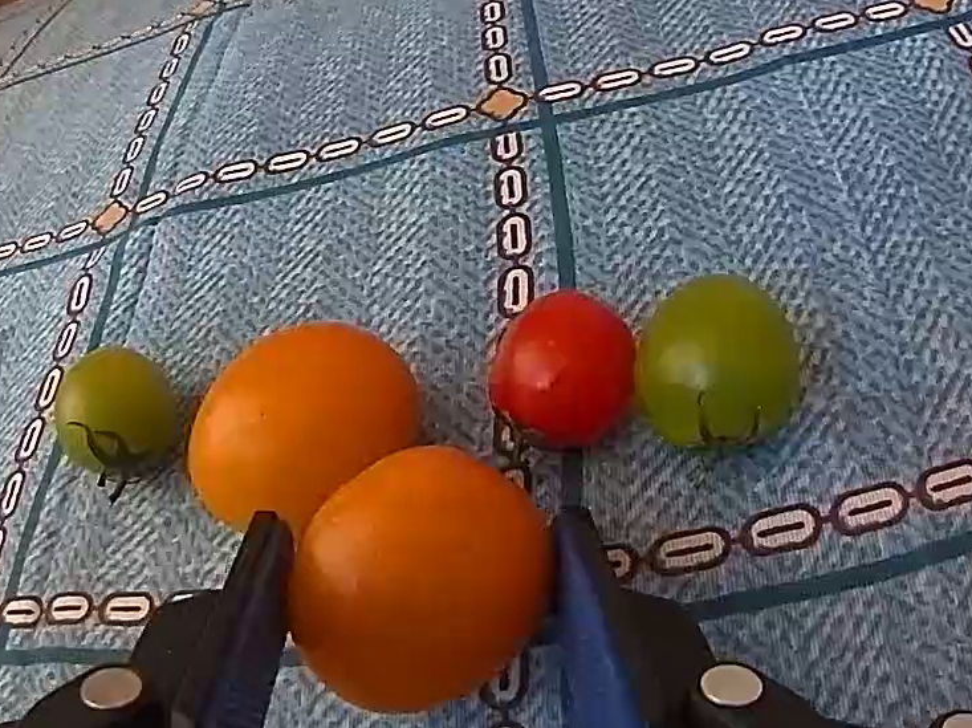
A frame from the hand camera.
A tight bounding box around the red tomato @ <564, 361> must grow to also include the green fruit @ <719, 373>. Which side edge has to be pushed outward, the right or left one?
Right

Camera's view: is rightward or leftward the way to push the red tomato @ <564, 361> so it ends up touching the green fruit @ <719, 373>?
Rightward

